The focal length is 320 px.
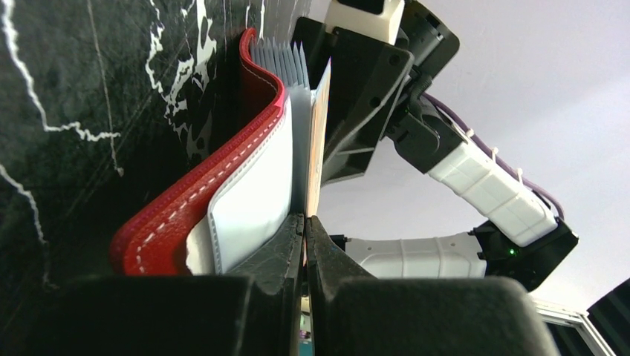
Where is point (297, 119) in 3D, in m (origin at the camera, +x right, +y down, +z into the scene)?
(-0.004, -0.024, 0.122)

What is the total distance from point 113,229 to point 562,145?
0.786 metres

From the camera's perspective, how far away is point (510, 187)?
1.182 feet

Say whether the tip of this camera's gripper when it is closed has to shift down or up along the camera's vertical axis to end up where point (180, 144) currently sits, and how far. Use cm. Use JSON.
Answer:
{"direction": "up", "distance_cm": 3.0}

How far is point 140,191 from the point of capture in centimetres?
8.8

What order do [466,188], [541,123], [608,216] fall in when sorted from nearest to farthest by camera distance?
[466,188] < [541,123] < [608,216]

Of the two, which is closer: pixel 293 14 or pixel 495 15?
pixel 293 14

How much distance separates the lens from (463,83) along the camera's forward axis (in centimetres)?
59.4

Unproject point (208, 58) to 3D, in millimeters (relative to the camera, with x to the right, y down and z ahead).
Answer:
(-37, -45, 117)

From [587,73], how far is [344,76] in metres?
0.574

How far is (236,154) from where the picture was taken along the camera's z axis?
89 millimetres

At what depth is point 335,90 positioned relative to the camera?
239 mm

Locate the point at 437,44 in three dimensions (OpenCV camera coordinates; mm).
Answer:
(118, -125, 291)

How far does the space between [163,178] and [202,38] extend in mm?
49

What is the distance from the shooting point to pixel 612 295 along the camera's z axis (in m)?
2.199

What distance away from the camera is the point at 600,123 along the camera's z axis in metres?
0.598

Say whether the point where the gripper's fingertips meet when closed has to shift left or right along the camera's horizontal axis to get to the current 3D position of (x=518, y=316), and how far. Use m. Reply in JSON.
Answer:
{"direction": "right", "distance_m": 0.023}

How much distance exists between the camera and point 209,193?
0.274 ft

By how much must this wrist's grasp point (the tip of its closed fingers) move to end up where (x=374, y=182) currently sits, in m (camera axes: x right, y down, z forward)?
(0.153, -0.016, 0.590)

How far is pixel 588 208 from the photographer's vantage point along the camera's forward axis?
2.313ft

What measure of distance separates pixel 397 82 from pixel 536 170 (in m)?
0.604

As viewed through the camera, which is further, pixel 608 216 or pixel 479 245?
pixel 608 216

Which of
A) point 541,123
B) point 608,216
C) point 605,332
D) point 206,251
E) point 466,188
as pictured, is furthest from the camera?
point 605,332

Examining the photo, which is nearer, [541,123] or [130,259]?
[130,259]

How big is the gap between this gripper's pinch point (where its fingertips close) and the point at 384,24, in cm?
17.3

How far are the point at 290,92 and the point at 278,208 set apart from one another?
0.044 meters

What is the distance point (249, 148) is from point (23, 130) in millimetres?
53
